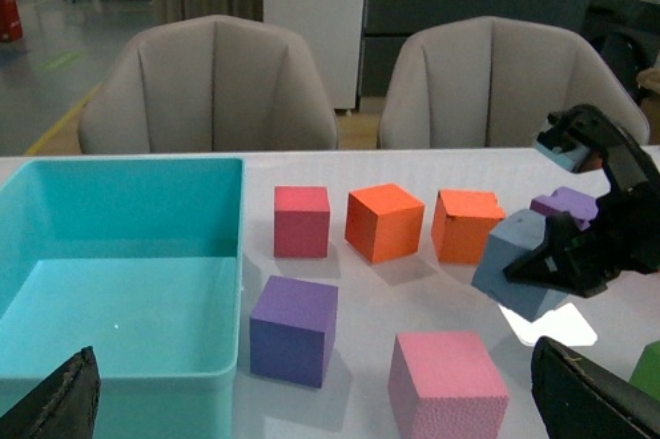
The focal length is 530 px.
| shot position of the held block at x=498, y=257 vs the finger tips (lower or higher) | higher |
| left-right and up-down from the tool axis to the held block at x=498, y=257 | 187 mm right, 159 mm down |
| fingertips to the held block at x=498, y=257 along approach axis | 276 mm |
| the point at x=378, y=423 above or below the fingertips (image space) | below |
